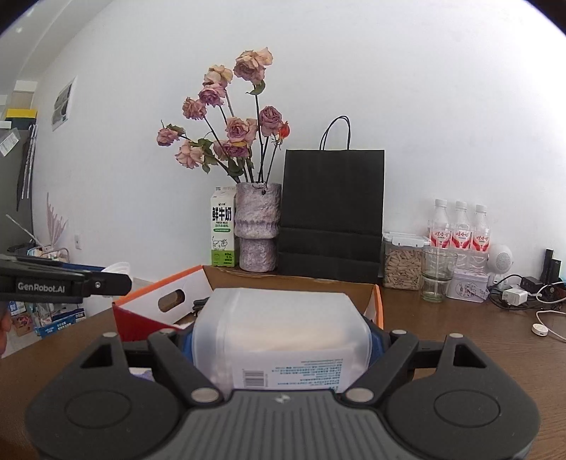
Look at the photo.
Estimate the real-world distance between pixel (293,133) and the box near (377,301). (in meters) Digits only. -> 0.568
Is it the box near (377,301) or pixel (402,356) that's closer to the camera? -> pixel (402,356)
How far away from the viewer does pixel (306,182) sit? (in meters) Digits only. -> 0.625
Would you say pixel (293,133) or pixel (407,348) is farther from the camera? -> pixel (293,133)
